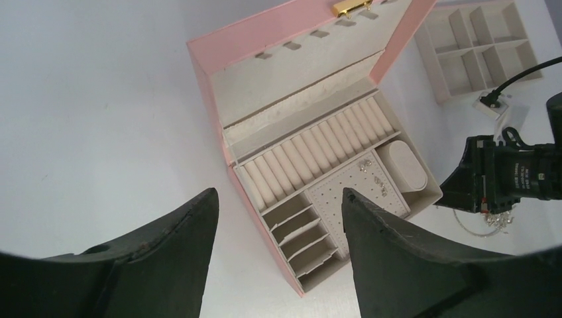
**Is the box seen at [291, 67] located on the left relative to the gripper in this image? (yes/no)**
No

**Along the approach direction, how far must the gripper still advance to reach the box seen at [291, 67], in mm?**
143

